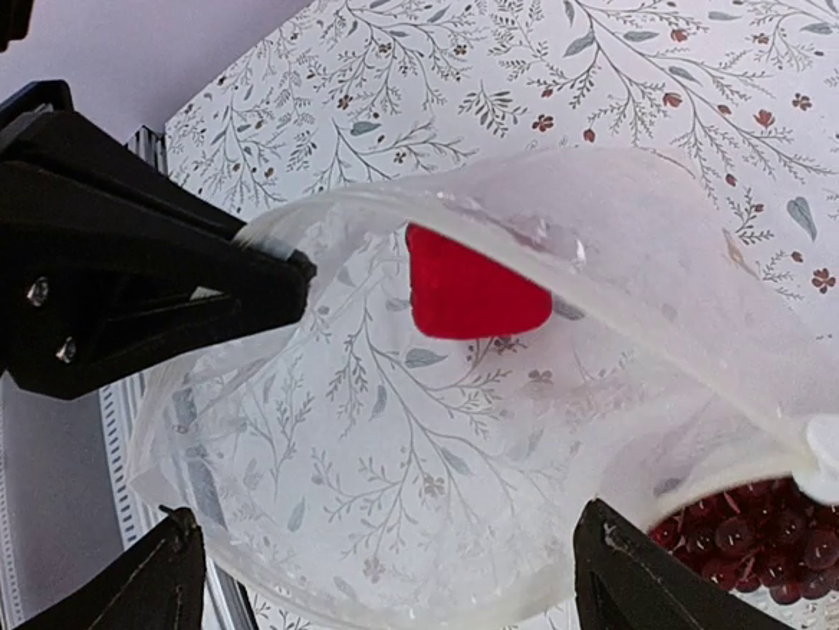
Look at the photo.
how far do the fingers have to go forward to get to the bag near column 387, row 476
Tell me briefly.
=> The bag: 16.7 centimeters.
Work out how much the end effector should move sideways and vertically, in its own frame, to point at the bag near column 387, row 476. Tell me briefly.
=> Shift 0.3 centimeters right and 16.6 centimeters down.
